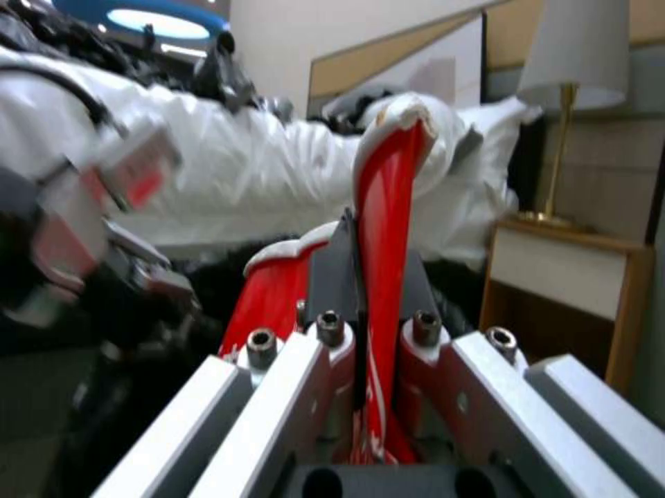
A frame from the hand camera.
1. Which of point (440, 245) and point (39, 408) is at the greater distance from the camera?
point (440, 245)
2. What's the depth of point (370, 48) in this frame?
211.1cm
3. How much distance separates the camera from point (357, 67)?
221.3cm
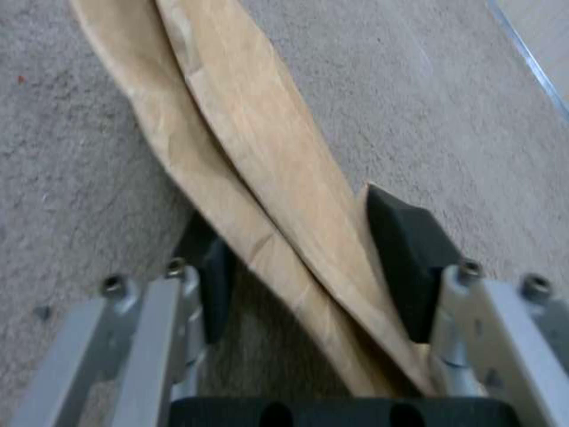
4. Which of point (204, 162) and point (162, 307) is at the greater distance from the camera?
point (204, 162)
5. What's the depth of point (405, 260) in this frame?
9.9cm
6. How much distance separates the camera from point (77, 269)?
11.1cm
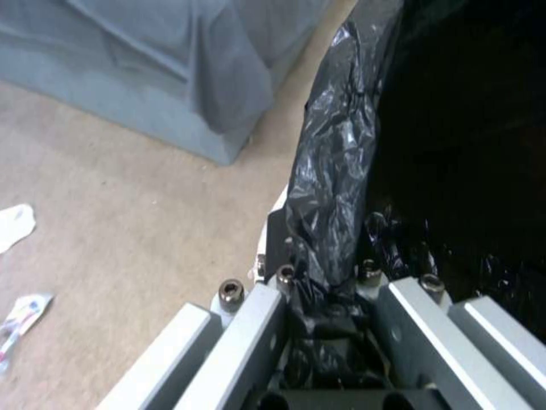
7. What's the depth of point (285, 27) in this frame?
61.0cm
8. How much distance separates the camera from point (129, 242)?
58.8cm
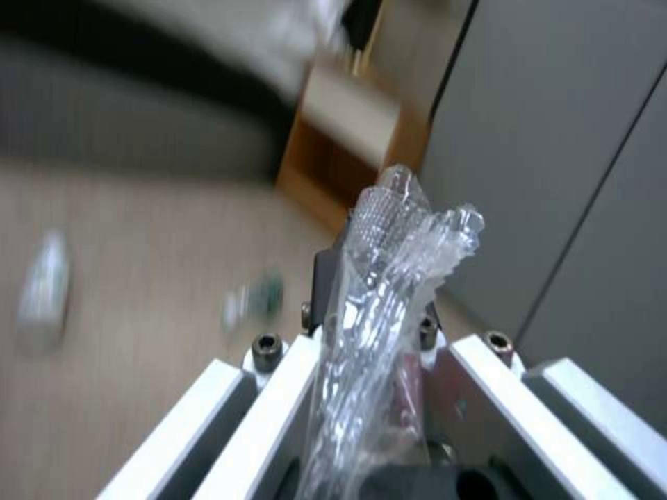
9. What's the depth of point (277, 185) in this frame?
132.7cm
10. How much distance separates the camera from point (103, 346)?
50.3cm
